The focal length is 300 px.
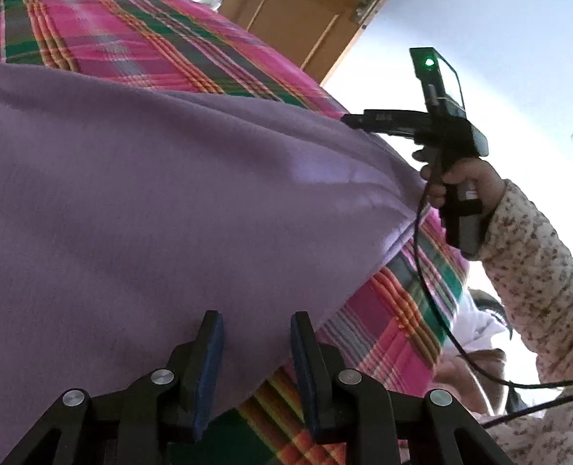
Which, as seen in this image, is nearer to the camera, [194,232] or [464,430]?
[464,430]

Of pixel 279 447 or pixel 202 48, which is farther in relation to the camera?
pixel 202 48

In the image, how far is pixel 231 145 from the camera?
0.177m

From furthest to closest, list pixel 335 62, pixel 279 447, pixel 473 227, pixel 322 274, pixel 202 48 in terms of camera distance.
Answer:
pixel 335 62
pixel 202 48
pixel 473 227
pixel 322 274
pixel 279 447

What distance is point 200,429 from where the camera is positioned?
0.066 meters

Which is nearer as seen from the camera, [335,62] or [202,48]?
[202,48]

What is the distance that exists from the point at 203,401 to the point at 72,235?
0.304ft

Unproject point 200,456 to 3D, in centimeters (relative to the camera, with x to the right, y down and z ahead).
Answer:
(-3.2, 9.0, 9.1)

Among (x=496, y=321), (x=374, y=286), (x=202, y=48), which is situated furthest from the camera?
(x=496, y=321)

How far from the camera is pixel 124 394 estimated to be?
0.069 m

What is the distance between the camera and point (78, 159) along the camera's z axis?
0.411ft

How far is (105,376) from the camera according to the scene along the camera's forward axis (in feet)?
0.290

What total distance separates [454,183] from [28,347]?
333 mm

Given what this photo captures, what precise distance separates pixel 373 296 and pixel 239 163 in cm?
12.7

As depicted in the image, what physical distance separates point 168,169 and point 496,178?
28.5cm

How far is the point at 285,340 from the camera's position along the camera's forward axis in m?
0.136

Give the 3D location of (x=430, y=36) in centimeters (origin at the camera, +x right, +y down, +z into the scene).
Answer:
(73.1, -96.3, 112.3)

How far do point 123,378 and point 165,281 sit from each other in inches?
1.83

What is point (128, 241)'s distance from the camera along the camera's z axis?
121 millimetres

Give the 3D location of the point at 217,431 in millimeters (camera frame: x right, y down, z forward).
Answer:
(-27, 82, 102)

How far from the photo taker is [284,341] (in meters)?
0.136

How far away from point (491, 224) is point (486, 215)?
0.041 ft

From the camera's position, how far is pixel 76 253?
0.106m
